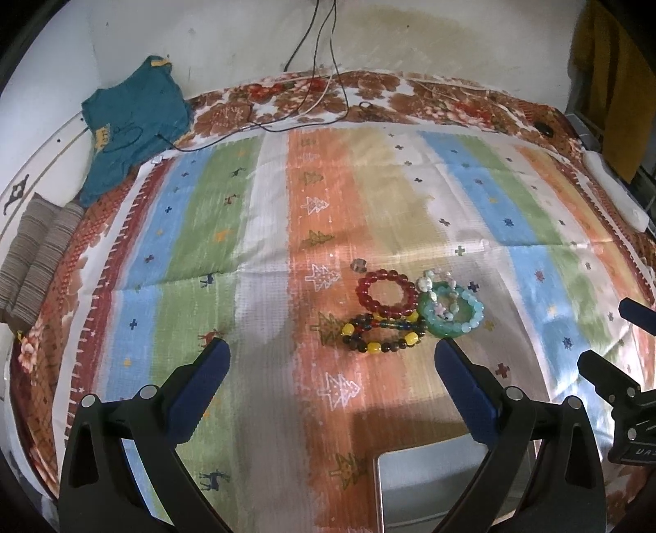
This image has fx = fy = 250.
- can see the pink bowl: False.
- camera depth of the striped cloth at <197, 230>: 35.2 centimeters.
- the surface at <157, 321> camera range: 26.4 centimeters.
- the surface at <460, 268> ↔ the surface at <206, 85> distance: 100.6 centimeters.
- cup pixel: Cup not visible.
